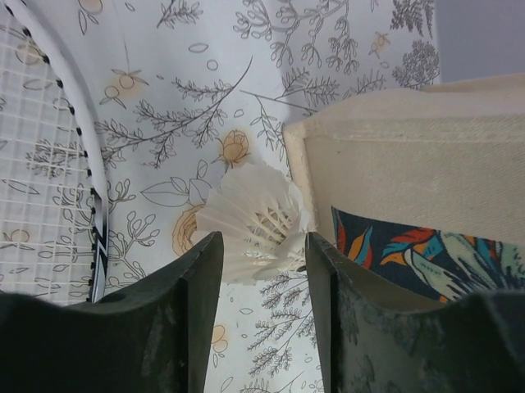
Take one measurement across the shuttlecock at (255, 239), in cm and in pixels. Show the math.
Actual size ≈ 6.4 cm
Edges: (228, 170), (270, 277)
Size in the image = √((270 - 228)² + (277 - 170)²) = 115 px
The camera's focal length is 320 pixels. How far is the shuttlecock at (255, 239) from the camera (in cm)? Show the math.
Distance = focal length · actual size / size in the image = 320 · 6.4 / 115 = 17.8 cm
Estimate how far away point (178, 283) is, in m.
0.087
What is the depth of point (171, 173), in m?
0.177
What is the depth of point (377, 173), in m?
0.162
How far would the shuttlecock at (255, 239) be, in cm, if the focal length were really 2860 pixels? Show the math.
Distance = focal length · actual size / size in the image = 2860 · 6.4 / 115 = 159.2 cm
